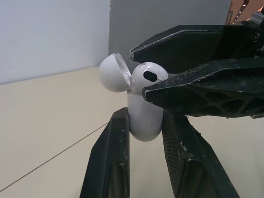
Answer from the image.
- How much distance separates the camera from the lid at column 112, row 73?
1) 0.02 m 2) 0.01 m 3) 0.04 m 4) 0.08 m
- 4)
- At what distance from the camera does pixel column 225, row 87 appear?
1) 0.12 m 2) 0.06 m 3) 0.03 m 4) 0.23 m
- 2)
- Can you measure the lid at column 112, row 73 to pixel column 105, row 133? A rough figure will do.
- 0.03 m
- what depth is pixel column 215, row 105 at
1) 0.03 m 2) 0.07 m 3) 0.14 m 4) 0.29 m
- 2)
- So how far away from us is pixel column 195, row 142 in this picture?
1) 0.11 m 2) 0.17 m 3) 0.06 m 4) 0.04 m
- 3)
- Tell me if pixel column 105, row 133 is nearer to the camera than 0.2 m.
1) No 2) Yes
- 2)
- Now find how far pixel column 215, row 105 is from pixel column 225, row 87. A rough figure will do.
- 0.01 m
